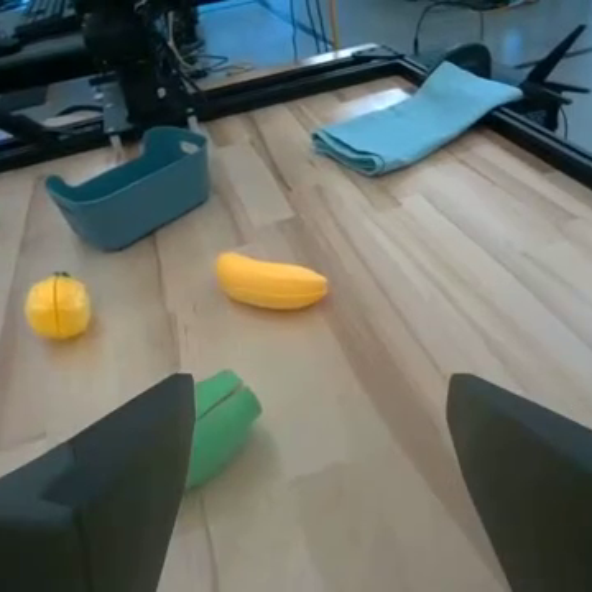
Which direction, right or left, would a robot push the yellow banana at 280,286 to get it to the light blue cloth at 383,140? right
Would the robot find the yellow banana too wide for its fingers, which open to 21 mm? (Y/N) Y
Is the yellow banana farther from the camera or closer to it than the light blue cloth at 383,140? closer
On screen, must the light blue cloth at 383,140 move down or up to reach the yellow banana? down
